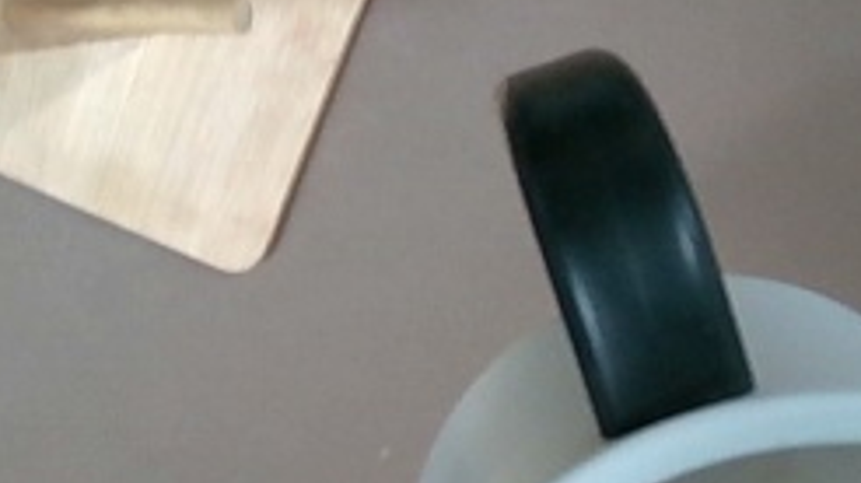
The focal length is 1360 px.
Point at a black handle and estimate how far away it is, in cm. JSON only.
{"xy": [621, 229], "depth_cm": 13.2}
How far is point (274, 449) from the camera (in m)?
0.552
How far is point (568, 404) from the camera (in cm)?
15.8
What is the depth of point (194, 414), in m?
0.552
